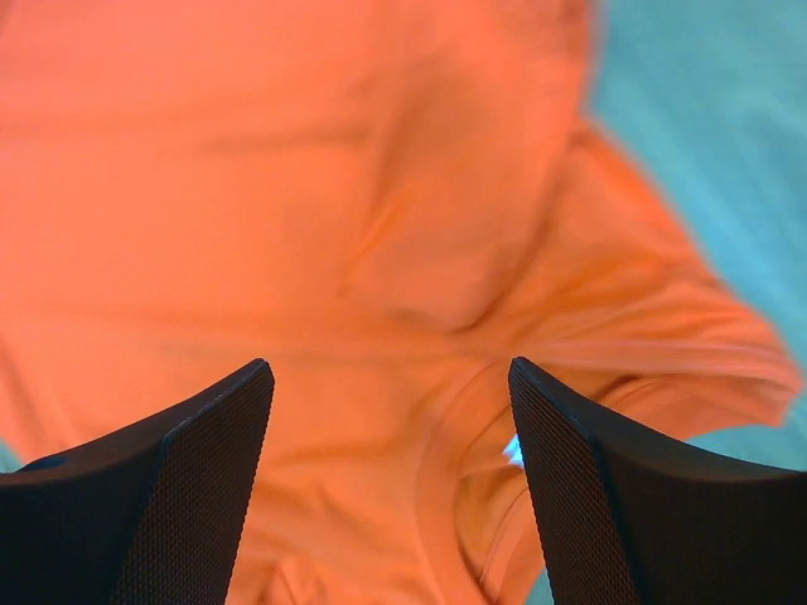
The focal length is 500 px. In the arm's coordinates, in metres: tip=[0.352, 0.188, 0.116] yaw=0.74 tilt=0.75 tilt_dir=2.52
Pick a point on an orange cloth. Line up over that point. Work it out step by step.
Orange cloth: pixel (362, 194)
Where the gripper would land: (435, 317)
Gap right in the picture ≈ -0.035 m
Gap up in the picture ≈ 0.060 m
Picture right, in the arm's axes = (cos(yaw), sin(yaw)) = (cos(0.74), sin(0.74)) = (0.738, 0.674)
Picture up, in the arm's axes = (-sin(yaw), cos(yaw)) = (-0.674, 0.738)
Move = gap right × picture right + gap up × picture up = -0.035 × (0.738, 0.674) + 0.060 × (-0.674, 0.738) = (-0.066, 0.021) m
New position = tip + move = (0.352, 0.188) + (-0.066, 0.021) = (0.286, 0.209) m
Distance to move = √((-0.066)² + 0.021²) = 0.069 m
Lined up before moving (within 0.02 m)? 0.069 ≥ 0.02, so no
